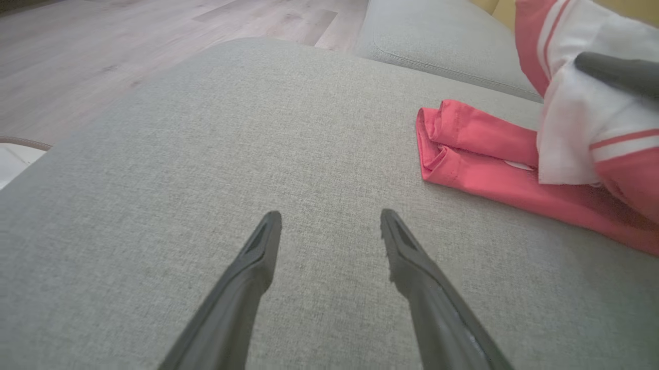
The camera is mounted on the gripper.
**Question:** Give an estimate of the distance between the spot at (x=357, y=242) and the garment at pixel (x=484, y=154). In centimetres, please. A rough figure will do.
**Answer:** about 14 cm

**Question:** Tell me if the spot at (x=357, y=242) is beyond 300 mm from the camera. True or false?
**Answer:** false

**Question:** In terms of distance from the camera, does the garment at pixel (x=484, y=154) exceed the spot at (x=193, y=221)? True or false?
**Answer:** true

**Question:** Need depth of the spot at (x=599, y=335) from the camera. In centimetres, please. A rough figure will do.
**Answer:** about 14 cm

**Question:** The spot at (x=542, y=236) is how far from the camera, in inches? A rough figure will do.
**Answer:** about 7 in

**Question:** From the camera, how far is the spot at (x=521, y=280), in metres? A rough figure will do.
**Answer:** about 0.16 m

